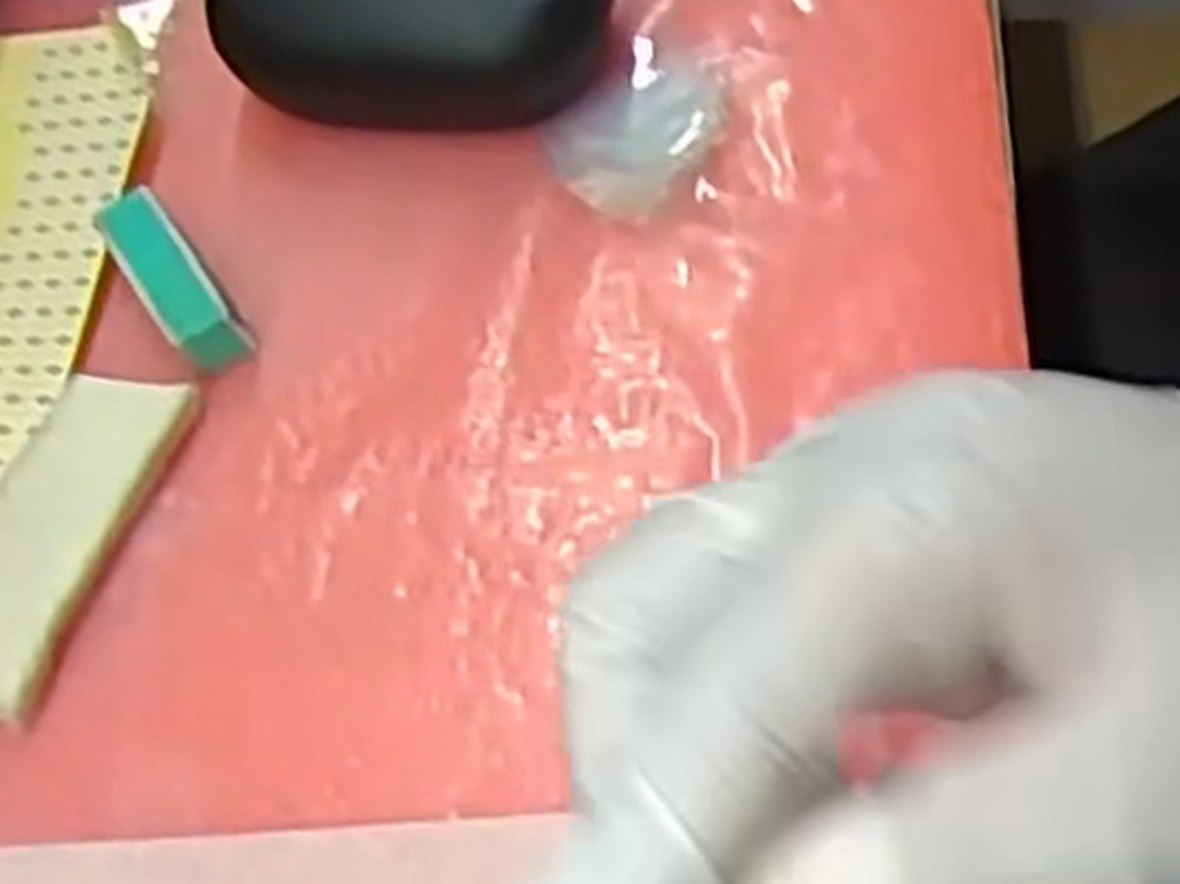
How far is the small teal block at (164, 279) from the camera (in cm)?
34.2
